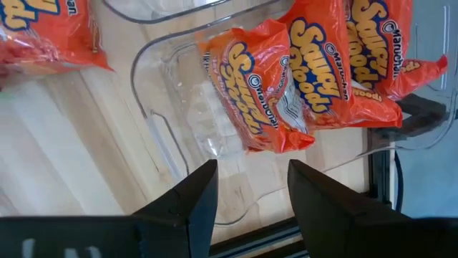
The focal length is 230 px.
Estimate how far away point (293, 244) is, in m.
0.356
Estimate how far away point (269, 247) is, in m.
0.352
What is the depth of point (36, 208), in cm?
28.8
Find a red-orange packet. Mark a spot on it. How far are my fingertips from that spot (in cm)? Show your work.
Where the fingertips would meet: at (253, 169), depth ≈ 10.9 cm
Red-orange packet: at (245, 54), depth ≈ 16.7 cm
Ahead = object depth − fingertip depth = 16.7 − 10.9 = 5.8 cm
Right of the fingertips ≈ 0.0 cm
Down from the fingertips ≈ -7.3 cm
Total distance = √(ahead² + right² + down²) = √(5.8² + 0.0² + (-7.3)²) = 9.3 cm
